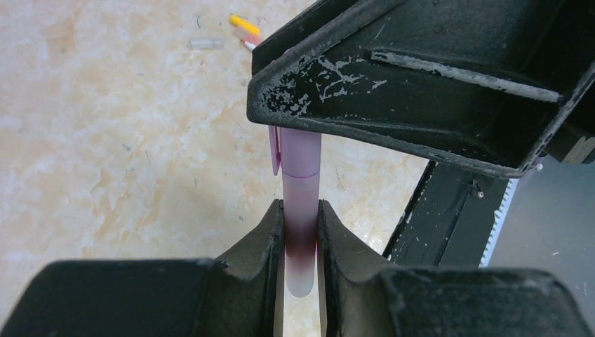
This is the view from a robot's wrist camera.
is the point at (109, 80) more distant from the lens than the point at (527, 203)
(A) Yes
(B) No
(B) No
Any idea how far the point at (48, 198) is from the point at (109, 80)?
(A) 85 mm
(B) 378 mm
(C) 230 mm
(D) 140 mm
(D) 140 mm
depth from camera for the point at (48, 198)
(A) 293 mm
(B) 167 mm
(A) 293 mm
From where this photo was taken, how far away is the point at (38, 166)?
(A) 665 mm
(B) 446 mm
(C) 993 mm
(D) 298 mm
(D) 298 mm
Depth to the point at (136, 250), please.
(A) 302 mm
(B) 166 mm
(A) 302 mm
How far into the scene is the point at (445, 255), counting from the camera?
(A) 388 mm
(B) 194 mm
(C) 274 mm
(A) 388 mm
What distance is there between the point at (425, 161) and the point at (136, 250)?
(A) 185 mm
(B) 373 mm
(B) 373 mm
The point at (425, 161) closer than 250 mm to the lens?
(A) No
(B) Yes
(A) No
